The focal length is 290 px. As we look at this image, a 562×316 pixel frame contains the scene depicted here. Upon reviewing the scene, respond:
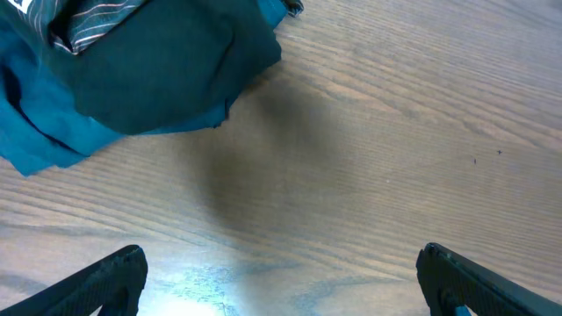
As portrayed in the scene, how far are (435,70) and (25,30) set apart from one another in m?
0.41

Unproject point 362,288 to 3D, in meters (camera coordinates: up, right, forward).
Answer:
(-0.127, 0.077, 0.278)

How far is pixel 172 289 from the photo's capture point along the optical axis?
0.25m

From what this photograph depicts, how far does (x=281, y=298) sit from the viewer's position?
26.4cm

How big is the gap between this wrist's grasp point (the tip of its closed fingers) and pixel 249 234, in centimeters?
18.6

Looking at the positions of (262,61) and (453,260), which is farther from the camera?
(262,61)

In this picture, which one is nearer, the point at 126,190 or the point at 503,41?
the point at 126,190

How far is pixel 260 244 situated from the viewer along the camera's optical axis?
0.898 feet

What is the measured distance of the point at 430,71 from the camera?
0.36m

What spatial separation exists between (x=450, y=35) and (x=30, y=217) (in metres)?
0.52

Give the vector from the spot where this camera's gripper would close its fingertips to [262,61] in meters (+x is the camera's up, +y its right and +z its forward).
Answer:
(0.112, -0.016, 0.136)

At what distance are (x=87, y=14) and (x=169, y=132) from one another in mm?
127

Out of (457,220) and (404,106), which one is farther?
(404,106)

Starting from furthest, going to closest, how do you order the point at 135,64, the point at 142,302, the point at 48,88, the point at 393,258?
the point at 393,258
the point at 142,302
the point at 48,88
the point at 135,64

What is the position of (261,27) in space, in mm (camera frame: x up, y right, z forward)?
(99, -17, 215)

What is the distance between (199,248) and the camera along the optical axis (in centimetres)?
26.4

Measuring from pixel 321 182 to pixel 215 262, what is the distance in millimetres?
131

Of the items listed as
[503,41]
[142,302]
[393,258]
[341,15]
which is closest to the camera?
[142,302]

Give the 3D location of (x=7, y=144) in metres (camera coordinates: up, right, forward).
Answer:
(0.011, -0.216, 0.221)

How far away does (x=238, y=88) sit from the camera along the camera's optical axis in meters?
0.24

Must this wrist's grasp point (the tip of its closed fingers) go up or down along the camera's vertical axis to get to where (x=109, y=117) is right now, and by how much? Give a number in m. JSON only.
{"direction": "up", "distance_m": 0.063}

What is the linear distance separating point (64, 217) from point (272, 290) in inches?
7.86

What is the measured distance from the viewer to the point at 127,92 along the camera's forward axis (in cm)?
19.6

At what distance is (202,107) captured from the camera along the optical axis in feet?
0.77

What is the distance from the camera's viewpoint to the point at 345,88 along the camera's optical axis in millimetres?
335

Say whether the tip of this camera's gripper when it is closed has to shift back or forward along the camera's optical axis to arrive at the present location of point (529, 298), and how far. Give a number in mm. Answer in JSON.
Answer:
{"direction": "back", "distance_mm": 32}

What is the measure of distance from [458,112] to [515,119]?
0.269 ft
